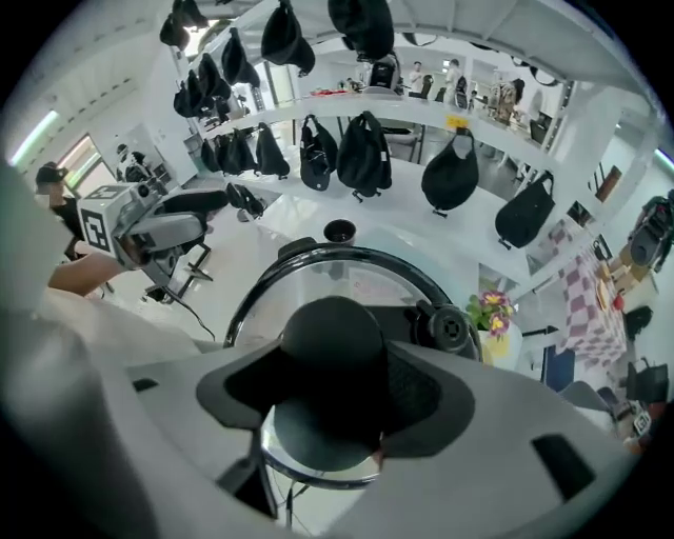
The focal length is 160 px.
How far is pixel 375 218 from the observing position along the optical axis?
60.3cm

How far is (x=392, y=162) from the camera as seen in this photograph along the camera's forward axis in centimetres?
87.4

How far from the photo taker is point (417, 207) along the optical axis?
0.623 metres

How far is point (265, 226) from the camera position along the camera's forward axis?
52.98 inches

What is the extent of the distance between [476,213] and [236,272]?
1776mm

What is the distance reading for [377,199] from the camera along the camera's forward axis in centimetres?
66.2

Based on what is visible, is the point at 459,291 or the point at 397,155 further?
the point at 397,155

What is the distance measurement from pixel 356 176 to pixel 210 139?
41.38 inches

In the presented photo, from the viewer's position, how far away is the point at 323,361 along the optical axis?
0.095 m

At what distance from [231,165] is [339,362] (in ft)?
3.493

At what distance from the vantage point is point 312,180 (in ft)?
2.008

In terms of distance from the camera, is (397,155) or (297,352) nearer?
(297,352)

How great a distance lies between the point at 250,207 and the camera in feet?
3.498

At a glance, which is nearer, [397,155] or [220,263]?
[397,155]

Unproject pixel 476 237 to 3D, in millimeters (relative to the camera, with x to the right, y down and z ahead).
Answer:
(583, -116, 525)

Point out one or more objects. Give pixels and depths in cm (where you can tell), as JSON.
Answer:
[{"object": "lid", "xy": [316, 276]}, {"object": "valve", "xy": [454, 327], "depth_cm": 10.3}]

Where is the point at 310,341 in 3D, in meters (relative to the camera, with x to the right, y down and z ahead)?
(-0.017, 0.051, 0.100)

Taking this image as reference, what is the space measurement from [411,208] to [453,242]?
22.2 cm
